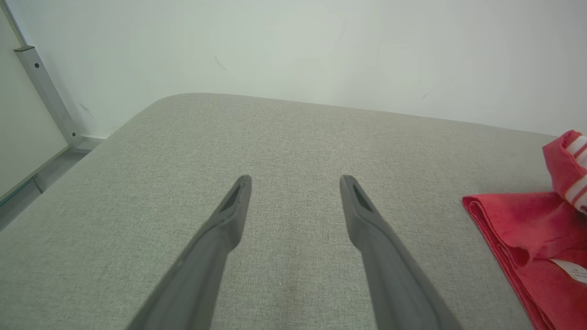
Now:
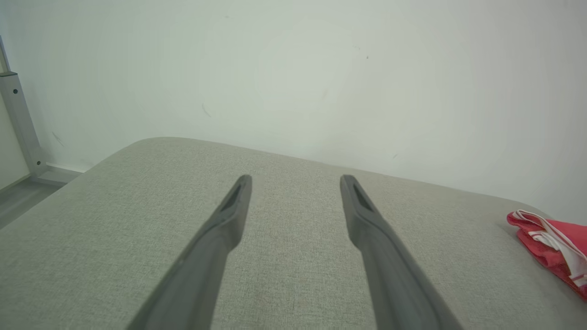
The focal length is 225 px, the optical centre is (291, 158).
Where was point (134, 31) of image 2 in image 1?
out of view
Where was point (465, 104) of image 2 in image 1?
[507, 25]
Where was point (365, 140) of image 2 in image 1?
[391, 78]
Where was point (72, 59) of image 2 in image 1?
[80, 25]
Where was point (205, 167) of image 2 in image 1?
[226, 116]
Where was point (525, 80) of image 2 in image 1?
out of view
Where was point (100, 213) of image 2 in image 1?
[134, 164]
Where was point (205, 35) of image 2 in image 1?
out of view
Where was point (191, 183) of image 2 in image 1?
[214, 131]
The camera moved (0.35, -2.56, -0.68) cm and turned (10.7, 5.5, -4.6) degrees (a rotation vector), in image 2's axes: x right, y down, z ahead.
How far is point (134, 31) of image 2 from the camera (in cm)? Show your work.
Match in image 1: out of view, so can't triangulate
Depth by eye ≈ 53.0 cm
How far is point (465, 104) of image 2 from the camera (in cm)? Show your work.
Match in image 1: (507, 25)
Lens distortion: too large to triangulate
Depth by eye ≈ 60.4 cm
